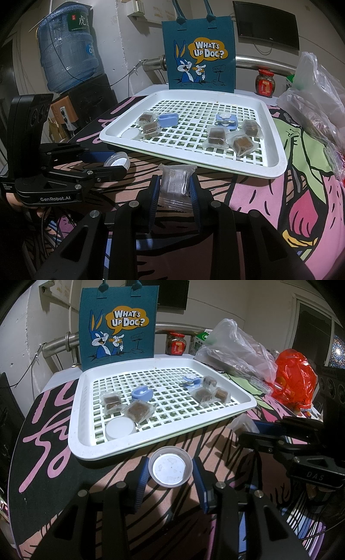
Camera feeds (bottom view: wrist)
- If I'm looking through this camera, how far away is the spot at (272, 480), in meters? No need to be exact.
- approximately 0.13 meters
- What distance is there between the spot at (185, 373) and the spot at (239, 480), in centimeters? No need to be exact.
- approximately 27 centimeters
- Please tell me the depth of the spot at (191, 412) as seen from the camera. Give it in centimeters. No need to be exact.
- approximately 20 centimeters
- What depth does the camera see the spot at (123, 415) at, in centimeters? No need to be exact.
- approximately 18 centimeters
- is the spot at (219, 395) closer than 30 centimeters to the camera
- yes
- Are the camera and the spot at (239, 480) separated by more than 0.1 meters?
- yes
